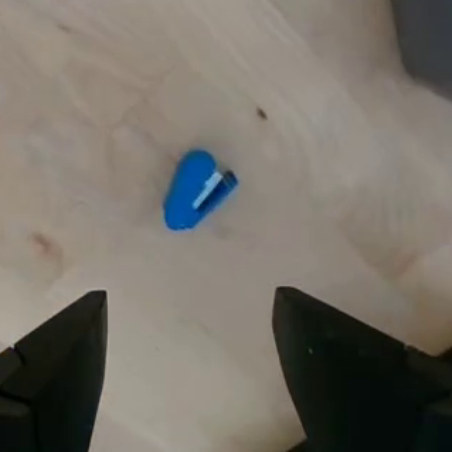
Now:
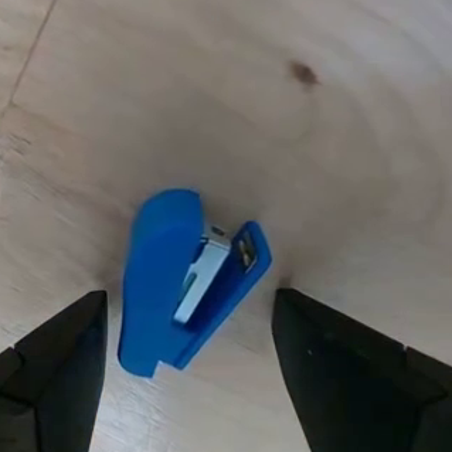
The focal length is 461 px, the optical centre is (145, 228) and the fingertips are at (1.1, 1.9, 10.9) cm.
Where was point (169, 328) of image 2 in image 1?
[190, 209]
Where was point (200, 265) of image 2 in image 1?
[209, 182]
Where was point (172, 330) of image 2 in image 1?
[191, 211]
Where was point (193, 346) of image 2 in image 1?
[198, 219]
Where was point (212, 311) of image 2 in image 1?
[211, 199]
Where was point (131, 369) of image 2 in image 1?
[169, 221]
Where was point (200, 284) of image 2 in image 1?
[207, 190]
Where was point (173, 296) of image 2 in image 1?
[194, 195]
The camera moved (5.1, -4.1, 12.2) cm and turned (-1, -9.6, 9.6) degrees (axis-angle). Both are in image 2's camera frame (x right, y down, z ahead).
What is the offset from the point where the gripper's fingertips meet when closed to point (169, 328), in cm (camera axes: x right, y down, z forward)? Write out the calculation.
In image 1: (190, 209)
Lens distortion: small
Without the rotation = (190, 209) rotated by (1, 9.6, -9.6) degrees = (265, 186)
Parallax in y = 186 − 328 = -142 px
Pixels from centre = 186 − 228 = -42 px
Depth = (focal length × move down − pixels from centre × move ahead) ÷ parallax = (461 × (-4.1) − (-42) × 12.2) ÷ (-142) = (-1890.1 − (-512.4)) ÷ (-142) = -1377.7 ÷ (-142) = 9.7 cm
Right of the camera = (x − centre x) × depth ÷ focal length = (169 − 145) × 9.7 ÷ 461 = 0.5 cm
Down from the camera = (y − centre y) × depth ÷ focal length = (328 − 228) × 9.7 ÷ 461 = 2.1 cm
Offset = (right, down, depth) − fingertips = (0.5, 2.1, 9.7) − (1.1, 1.9, 10.9) = (-0.6, 0.2, -1.2) cm
Is that point where the fingertips would close? yes
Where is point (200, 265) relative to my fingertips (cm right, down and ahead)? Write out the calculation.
In image 1: (209, 182)
Lens distortion: small
Without the rotation = (209, 182) rotated by (1, 9.6, -9.6) degrees = (280, 155)
Parallax in y = 155 − 265 = -110 px
Pixels from centre = 155 − 228 = -73 px
Depth = (focal length × move down − pixels from centre × move ahead) ÷ parallax = (461 × (-4.1) − (-73) × 12.2) ÷ (-110) = (-1890.1 − (-890.6)) ÷ (-110) = -999.5 ÷ (-110) = 9.1 cm
Right of the camera = (x − centre x) × depth ÷ focal length = (200 − 145) × 9.1 ÷ 461 = 1.1 cm
Down from the camera = (y − centre y) × depth ÷ focal length = (265 − 228) × 9.1 ÷ 461 = 0.7 cm
Offset = (right, down, depth) − fingertips = (1.1, 0.7, 9.1) − (1.1, 1.9, 10.9) = (0.0, -1.2, -1.8) cm
Is that point where the fingertips would close? maybe
